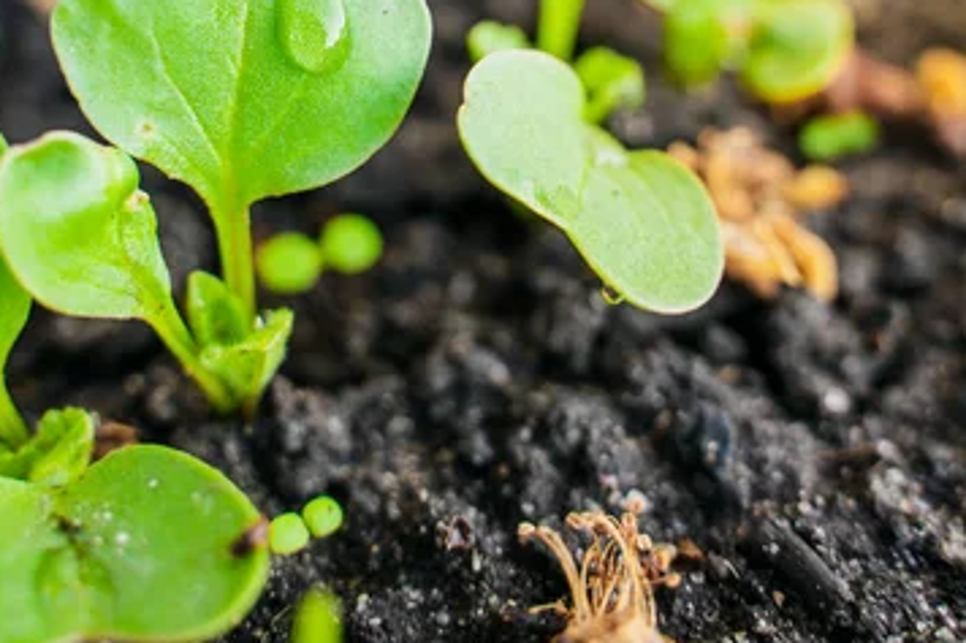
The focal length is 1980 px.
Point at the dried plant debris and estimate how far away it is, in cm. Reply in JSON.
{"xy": [766, 212], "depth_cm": 11.9}
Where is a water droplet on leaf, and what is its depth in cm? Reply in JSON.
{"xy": [313, 17], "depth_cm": 9.6}
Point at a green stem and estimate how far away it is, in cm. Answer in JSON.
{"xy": [237, 253], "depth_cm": 10.4}
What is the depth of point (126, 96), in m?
0.097
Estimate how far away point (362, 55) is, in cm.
9.6
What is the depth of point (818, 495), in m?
0.103
